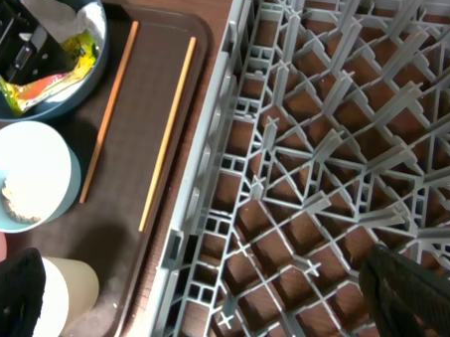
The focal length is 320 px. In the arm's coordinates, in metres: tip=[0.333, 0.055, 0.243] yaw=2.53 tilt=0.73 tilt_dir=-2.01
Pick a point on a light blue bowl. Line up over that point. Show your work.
Light blue bowl: at (27, 149)
Going straight down, the gripper lands at: (235, 259)
Gap right in the image ≈ -0.236 m
Gap up in the image ≈ 0.118 m
Image right, in the arm's axes = (cos(yaw), sin(yaw)) = (cos(2.53), sin(2.53)) = (-0.819, 0.574)
Image up, in the arm's axes = (-sin(yaw), cos(yaw)) = (-0.574, -0.819)
Move = gap right × image right + gap up × image up = -0.236 × (-0.819, 0.574) + 0.118 × (-0.574, -0.819) = (0.126, -0.232) m
Goal = tip + move = (0.333, 0.055) + (0.126, -0.232) = (0.459, -0.177) m
Length of the move = √(0.126² + (-0.232)²) = 0.264 m
Lined up before moving (within 0.02 m)? 0.264 ≥ 0.02, so no
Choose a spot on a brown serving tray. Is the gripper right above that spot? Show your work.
Brown serving tray: at (93, 236)
Going straight down, the gripper lands at: (235, 259)
Gap right in the image ≈ -0.156 m
Gap up in the image ≈ 0.022 m
Image right, in the arm's axes = (cos(yaw), sin(yaw)) = (cos(2.53), sin(2.53)) = (-0.819, 0.574)
Image up, in the arm's axes = (-sin(yaw), cos(yaw)) = (-0.574, -0.819)
Move = gap right × image right + gap up × image up = -0.156 × (-0.819, 0.574) + 0.022 × (-0.574, -0.819) = (0.115, -0.108) m
Goal = tip + move = (0.333, 0.055) + (0.115, -0.108) = (0.448, -0.053) m
Length of the move = √(0.115² + (-0.108)²) = 0.158 m
Lined up (within 0.02 m)? 0.158 ≥ 0.02, so no
